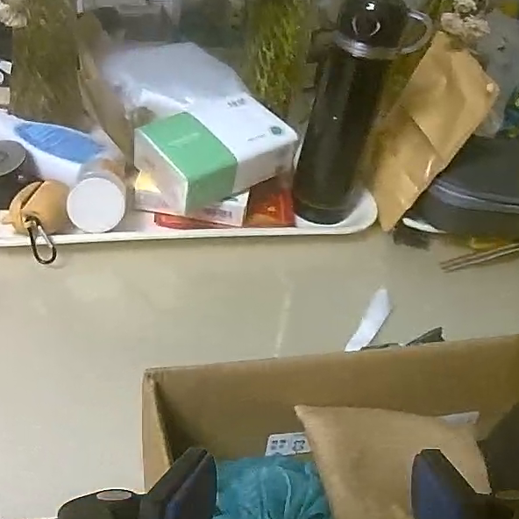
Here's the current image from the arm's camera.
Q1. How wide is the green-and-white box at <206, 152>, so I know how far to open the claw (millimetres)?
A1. ~139 mm.

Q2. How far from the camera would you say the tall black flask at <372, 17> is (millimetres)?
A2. ~528 mm.

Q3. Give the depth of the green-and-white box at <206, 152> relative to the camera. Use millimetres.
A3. ~571 mm.

